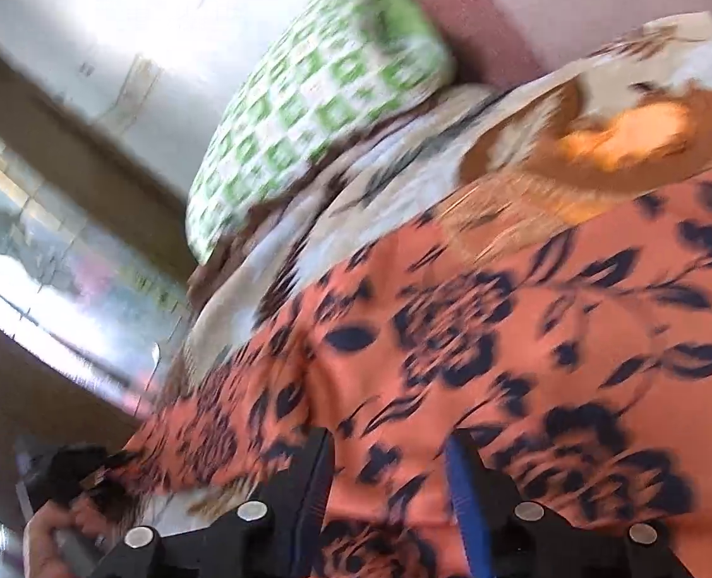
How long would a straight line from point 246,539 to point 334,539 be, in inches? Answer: 4.2 inches.
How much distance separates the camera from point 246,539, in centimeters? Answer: 6.5 centimeters.
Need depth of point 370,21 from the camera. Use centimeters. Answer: 39.2 centimeters.
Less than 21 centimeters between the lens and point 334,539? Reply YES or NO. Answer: YES.
